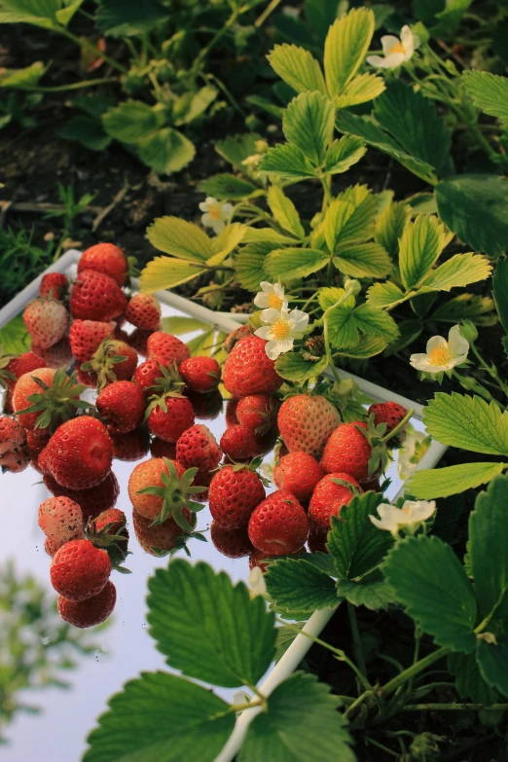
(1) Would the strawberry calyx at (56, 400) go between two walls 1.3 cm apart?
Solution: No.
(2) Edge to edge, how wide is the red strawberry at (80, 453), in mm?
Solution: Looks like 27 mm.
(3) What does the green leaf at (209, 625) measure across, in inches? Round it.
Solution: 2 in wide.
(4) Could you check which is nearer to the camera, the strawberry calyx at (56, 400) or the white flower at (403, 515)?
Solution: The white flower is in front.
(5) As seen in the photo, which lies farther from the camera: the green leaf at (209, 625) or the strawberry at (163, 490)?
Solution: The strawberry, by depth.
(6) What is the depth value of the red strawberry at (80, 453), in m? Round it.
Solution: 0.58 m, roughly.
